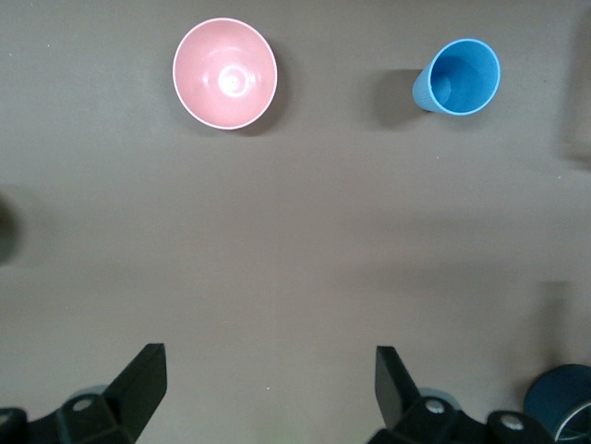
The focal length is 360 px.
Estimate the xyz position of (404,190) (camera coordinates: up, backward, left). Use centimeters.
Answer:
(5.1, -54.1, -16.2)

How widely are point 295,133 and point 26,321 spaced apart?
1.802ft

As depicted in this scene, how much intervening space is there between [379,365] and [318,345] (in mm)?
484

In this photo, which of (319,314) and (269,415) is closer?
(319,314)

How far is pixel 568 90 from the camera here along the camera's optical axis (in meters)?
0.506

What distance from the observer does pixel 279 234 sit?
559mm

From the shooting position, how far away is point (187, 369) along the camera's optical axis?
0.616 meters

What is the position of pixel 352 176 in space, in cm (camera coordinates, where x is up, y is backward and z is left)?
(7.1, -53.8, -8.2)

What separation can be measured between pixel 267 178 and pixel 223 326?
260 mm

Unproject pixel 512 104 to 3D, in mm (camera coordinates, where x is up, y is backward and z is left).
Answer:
(172, -511, -309)

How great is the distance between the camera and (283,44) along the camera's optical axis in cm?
49.8

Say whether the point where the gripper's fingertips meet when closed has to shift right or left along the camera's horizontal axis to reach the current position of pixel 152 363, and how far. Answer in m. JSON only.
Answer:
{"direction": "left", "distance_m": 0.045}

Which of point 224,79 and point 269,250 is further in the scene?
point 269,250

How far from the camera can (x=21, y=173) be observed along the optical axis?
54.3 cm

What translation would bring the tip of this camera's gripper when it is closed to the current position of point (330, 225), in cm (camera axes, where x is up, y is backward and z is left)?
(5.7, -39.1, -6.1)

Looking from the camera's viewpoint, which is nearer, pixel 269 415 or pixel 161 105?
pixel 161 105

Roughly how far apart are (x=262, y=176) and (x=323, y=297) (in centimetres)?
21.8

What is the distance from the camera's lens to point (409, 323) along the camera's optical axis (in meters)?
0.591

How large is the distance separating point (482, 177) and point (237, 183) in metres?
0.369

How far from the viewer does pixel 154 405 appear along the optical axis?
5.52 inches

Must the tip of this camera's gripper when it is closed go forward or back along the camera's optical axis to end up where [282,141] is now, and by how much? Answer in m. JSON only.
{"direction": "forward", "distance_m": 0.364}

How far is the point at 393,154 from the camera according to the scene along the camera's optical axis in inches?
20.88

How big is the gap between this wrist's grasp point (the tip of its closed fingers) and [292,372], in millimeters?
492

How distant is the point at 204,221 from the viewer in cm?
55.6

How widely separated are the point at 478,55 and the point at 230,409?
66.3 cm
